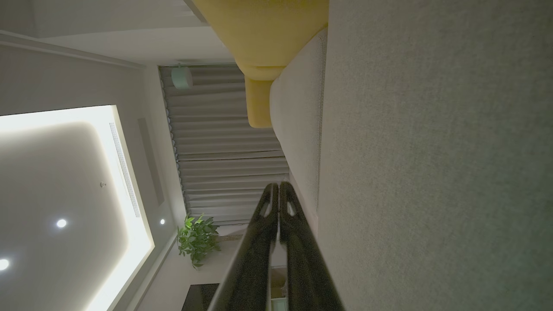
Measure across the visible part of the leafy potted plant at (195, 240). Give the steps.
True size ≈ 69.6 cm
Edges: (179, 253), (215, 225)
Size in pixels = sqrt((215 - 179)^2 + (253 - 225)^2) = 46 px
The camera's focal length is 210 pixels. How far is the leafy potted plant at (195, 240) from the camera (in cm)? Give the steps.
Distance from the camera = focal length * true size / size in pixels = 210 * 69.6 / 46 = 317.7 cm
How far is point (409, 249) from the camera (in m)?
0.158
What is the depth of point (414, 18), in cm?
14.0
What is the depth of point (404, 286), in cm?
16.6
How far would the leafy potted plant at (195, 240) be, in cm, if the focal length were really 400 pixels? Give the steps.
Distance from the camera = focal length * true size / size in pixels = 400 * 69.6 / 46 = 605.2 cm
